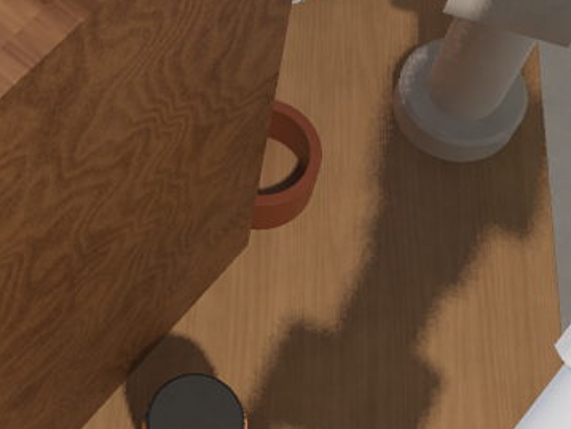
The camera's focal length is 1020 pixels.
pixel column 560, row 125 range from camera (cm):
173.5
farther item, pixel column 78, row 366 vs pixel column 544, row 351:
pixel column 544, row 351
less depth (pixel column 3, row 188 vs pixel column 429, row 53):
pixel column 3, row 188
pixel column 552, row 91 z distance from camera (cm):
176.0
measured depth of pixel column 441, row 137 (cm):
83.1
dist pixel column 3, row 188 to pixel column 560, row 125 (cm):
148.1
